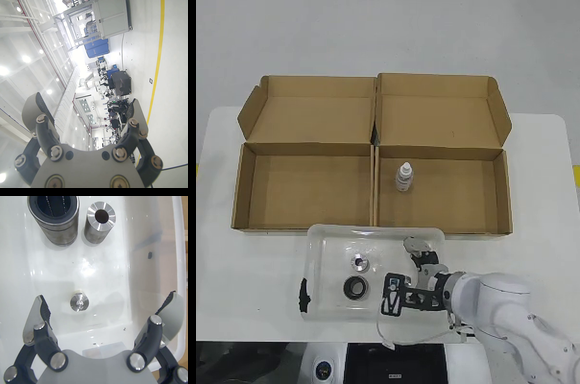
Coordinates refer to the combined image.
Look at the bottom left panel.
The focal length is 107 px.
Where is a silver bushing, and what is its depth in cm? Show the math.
Position in the image: (99, 221)
Opposite edges: (85, 220), (114, 225)
Size in the image = √((114 − 85)² + (225 − 220)²) = 29 px
Physical size ≈ 3.7 cm
Depth = focal length × physical size / size in the image = 107 × 3.7 / 29 = 13.7 cm
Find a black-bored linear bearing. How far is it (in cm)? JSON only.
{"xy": [54, 209], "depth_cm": 13.6}
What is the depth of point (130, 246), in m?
0.20
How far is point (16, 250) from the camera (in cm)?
15.3
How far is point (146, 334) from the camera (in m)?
0.08
